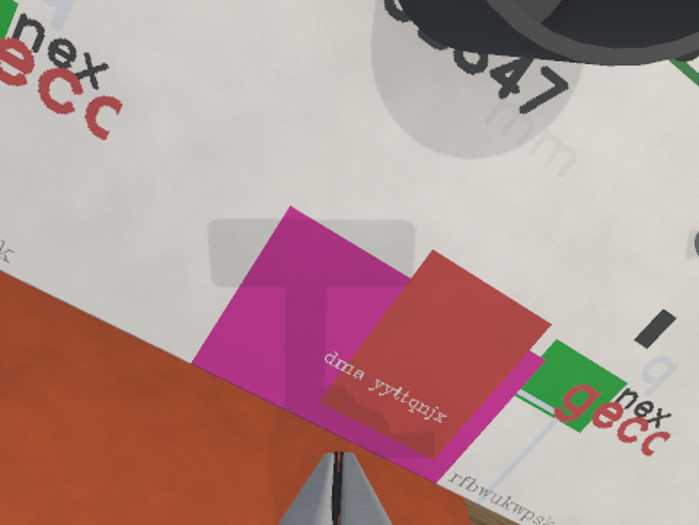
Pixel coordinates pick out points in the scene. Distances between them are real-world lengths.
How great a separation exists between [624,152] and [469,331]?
4.00 inches

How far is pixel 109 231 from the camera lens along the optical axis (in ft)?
0.745

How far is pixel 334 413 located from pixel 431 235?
10.2 centimetres

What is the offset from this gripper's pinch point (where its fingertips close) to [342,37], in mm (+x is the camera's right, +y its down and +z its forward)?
(0, -143, 43)

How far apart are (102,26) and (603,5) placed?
169 mm

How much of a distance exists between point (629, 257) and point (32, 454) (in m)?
0.559

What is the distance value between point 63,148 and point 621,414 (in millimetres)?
283

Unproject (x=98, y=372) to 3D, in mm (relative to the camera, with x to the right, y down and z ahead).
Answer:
(-303, 133, 666)

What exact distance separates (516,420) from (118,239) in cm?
20.5

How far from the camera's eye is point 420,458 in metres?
0.275

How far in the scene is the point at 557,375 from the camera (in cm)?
25.6

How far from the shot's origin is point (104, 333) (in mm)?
727

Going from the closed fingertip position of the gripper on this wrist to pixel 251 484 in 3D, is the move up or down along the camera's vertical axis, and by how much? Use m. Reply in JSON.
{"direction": "down", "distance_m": 0.208}

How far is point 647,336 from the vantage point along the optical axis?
0.248m

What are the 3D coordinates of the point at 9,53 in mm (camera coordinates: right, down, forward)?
(-123, -76, 201)

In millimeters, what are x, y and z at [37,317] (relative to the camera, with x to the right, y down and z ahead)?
(-386, 68, 685)

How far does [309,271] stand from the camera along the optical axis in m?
0.234

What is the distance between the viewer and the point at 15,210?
22.4cm

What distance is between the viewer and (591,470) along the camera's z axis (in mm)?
280

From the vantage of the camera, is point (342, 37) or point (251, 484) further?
point (251, 484)

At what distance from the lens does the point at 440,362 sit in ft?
0.829
